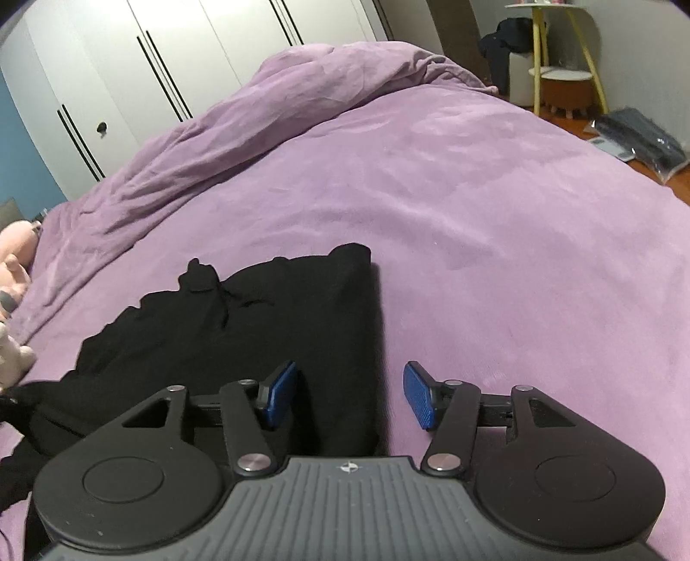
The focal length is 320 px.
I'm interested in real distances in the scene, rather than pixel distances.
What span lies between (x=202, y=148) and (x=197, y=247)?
326 millimetres

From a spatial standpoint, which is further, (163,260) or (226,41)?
(226,41)

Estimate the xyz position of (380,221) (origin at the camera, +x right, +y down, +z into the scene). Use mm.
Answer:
(25, -56, 253)

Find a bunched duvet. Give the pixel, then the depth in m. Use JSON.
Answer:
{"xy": [302, 95], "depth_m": 0.570}

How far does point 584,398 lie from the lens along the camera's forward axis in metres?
0.107

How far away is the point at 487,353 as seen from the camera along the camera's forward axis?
146 mm

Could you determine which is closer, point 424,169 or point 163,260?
point 424,169

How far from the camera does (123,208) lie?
1.948 ft

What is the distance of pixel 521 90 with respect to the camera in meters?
1.401

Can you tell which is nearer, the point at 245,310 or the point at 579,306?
the point at 579,306

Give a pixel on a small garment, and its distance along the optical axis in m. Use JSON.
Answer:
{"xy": [276, 328], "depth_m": 0.213}

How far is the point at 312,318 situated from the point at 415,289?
0.220 feet

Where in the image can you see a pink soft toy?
(13, 276)

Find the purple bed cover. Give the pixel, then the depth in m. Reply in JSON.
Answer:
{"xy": [475, 225], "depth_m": 0.210}

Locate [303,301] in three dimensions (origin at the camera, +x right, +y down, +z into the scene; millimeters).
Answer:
(-31, 7, 219)

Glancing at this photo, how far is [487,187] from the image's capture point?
236 millimetres

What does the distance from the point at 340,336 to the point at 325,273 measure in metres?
0.058

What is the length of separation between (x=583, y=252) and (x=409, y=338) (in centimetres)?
12.2

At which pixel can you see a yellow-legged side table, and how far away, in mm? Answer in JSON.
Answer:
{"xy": [537, 63], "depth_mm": 1075}

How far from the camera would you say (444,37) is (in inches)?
94.03

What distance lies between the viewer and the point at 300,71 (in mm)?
577

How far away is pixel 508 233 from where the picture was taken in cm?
19.3
